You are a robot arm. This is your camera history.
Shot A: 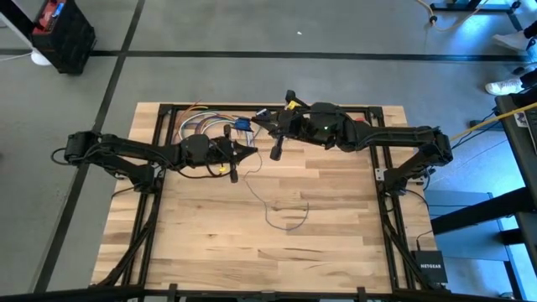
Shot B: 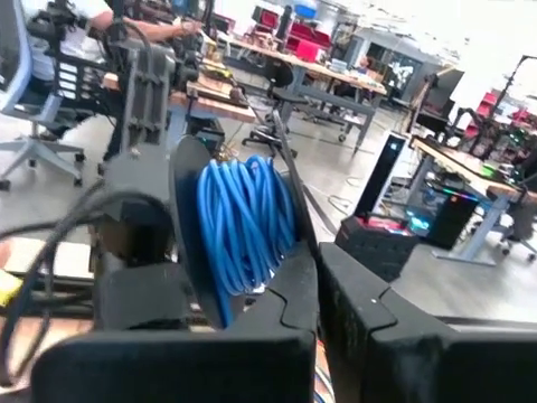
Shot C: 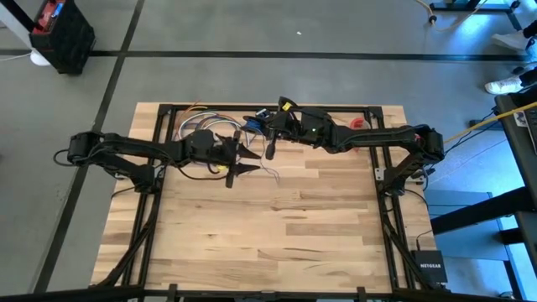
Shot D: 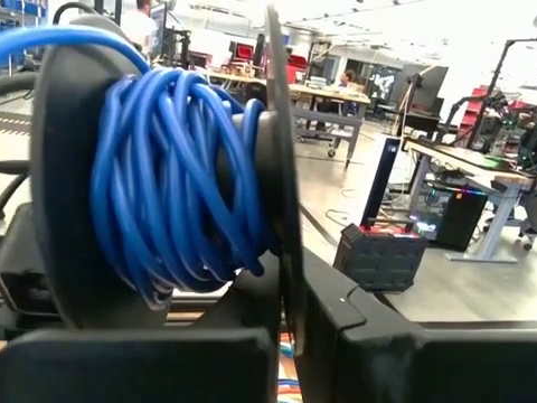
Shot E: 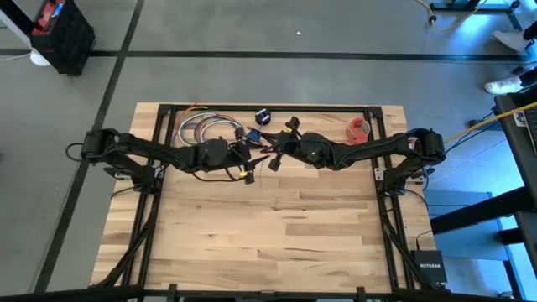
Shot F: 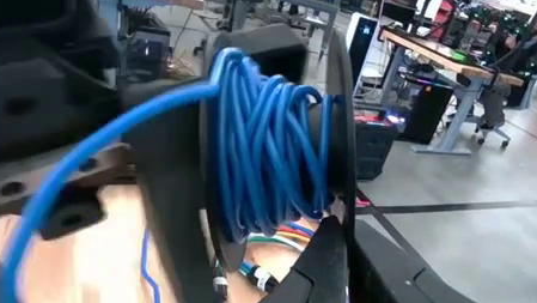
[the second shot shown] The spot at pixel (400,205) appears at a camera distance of 11.7ft.
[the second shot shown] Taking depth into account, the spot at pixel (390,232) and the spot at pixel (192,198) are 7.4ft apart.
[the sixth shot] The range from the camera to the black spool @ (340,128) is 0.3ft.
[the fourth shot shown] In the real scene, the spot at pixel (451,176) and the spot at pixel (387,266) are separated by 5.3ft, point to point.
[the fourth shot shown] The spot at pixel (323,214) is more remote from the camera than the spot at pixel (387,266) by 3.6ft.
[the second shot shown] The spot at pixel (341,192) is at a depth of 12.9ft.
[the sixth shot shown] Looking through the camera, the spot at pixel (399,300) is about 0.2ft away.
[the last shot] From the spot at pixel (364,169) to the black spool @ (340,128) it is 7.7ft.
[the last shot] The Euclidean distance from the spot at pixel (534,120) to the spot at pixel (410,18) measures 9.1ft.
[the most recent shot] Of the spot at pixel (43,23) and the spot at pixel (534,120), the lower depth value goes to the spot at pixel (43,23).
